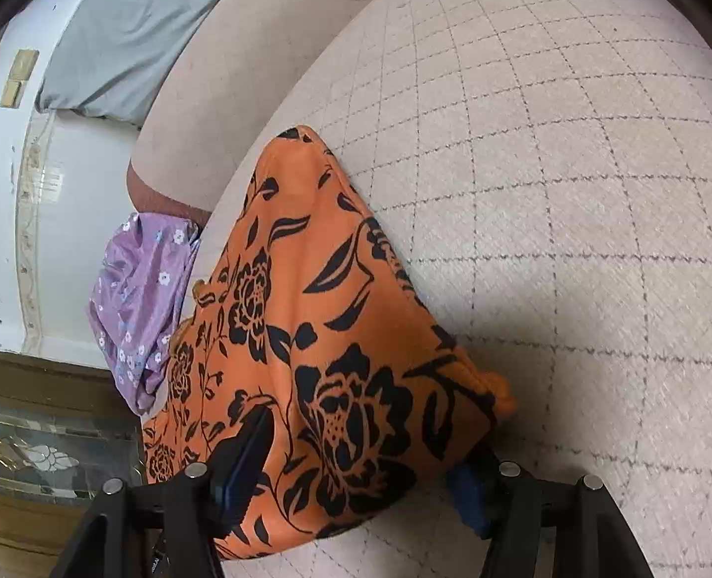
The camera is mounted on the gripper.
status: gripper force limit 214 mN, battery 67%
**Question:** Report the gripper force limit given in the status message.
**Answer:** 214 mN

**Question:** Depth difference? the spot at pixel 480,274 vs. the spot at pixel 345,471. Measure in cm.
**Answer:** 2.1 centimeters

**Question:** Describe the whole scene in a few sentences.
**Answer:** An orange cloth with a black floral print lies on a beige surface stitched in a grid, with two black gripper fingers at the bottom of the view. A purple cloth with small pale flowers lies beyond it, and a grey cloth is draped at the upper left. Behind them are a white wall and something brown with a decorated glass panel.

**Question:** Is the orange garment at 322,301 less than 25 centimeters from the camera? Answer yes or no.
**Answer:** yes

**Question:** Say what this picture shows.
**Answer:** A black gripper is positioned at an orange cloth with black flowers, which lies on a pale quilted surface that looks like a sofa seat.

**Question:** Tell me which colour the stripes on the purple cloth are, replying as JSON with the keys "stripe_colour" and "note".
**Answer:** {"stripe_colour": null, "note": "The purple cloth has no stripes; it is printed with small pale flowers."}

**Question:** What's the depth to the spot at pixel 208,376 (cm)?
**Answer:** 22.3 centimeters

